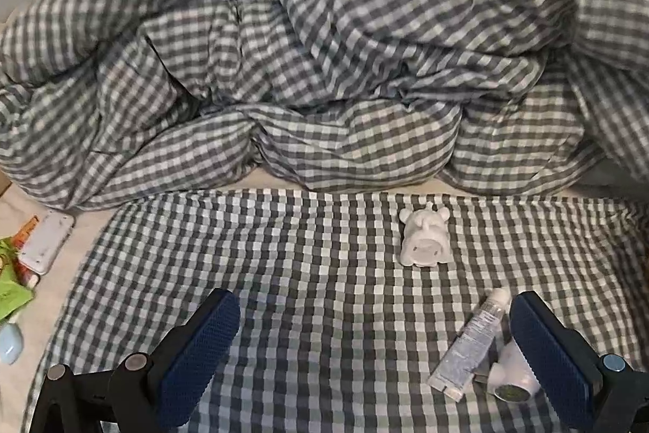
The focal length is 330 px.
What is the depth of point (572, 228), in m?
0.374
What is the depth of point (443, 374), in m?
0.245
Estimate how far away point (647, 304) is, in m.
0.284
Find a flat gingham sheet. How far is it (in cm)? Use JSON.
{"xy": [306, 367], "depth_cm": 24.1}
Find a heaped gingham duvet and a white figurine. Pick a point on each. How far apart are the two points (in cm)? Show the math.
Heaped gingham duvet: at (364, 45), depth ≈ 30.2 cm
White figurine: at (425, 238), depth ≈ 31.3 cm
Difference across the image ≈ 19.7 cm
Depth difference = 31.3 - 30.2 = 1.1 cm
Straight-line distance = sqrt(difference across the image^2 + depth difference^2) = sqrt(19.7^2 + 1.1^2) = 19.7 cm
